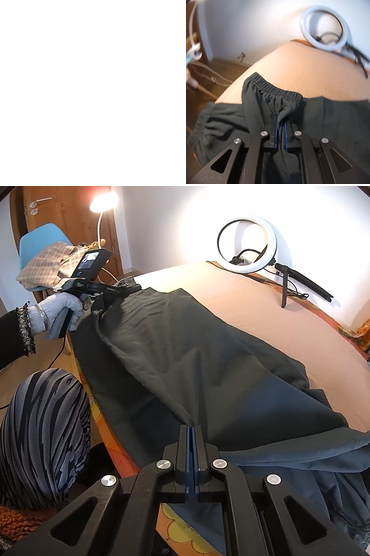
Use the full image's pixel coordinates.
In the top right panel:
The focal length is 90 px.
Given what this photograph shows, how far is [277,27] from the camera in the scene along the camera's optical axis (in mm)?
423

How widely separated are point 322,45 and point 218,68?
95.0 centimetres

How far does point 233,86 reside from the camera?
165mm

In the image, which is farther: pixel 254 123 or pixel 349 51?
pixel 349 51

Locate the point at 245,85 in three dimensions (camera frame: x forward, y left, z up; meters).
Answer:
(0.136, 0.053, 0.011)

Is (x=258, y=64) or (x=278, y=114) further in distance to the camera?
(x=258, y=64)

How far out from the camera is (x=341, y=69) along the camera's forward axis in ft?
0.782

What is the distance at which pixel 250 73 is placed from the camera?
19.2cm

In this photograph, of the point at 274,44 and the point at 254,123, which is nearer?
the point at 254,123

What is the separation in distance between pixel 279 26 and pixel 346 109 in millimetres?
529

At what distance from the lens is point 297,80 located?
0.181 metres

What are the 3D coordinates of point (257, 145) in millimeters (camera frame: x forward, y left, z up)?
(56, 16, -40)

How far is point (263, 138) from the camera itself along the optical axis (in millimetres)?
65

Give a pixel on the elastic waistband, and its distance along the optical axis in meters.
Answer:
(274, 87), 0.134 meters

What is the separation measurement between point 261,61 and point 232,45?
69.6cm

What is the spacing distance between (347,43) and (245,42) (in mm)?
697

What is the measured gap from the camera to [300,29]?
1.012 feet

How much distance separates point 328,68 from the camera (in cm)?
22.7
